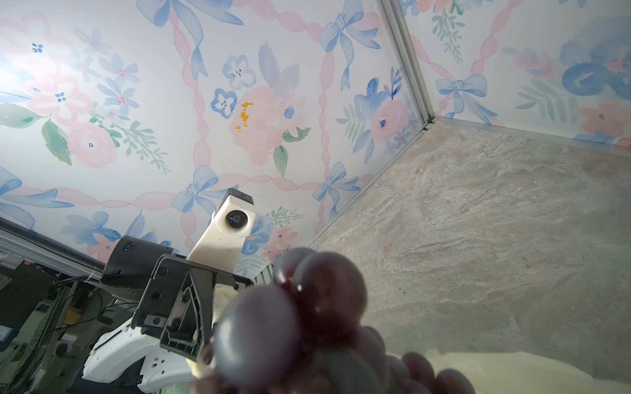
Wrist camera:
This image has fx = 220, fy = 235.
- What is the true 3D distance from the surface at (82,57) to the surface at (295,128)?
A) 82.5 cm B) 24.7 cm C) 13.5 cm D) 45.1 cm
- D)
- What is the true 3D distance from the surface at (185,298) to the surface at (376,219)?
A) 24.5 cm B) 53.7 cm C) 117.7 cm
- B)
- What is the true 3D distance from the surface at (464,198) to the surface at (392,175)?
A) 21.0 cm B) 38.1 cm
- A)
- The surface at (464,198) nearer to the lens than the surface at (82,57)?
A) Yes B) No
- B)
- Looking at this photo, what's the depth of the surface at (295,128)?
A) 20.9 cm B) 36.1 cm C) 62.4 cm
- C)
- Which of the surface at (392,175) and the surface at (77,142) is the camera farther from?
A) the surface at (77,142) B) the surface at (392,175)
- B)
- I want to know how far the surface at (185,298) is from the camera.
A) 40.1 cm B) 20.2 cm
- B)
- What's the depth to the surface at (376,219)?
A) 62.9 cm B) 40.7 cm C) 97.1 cm
- A)
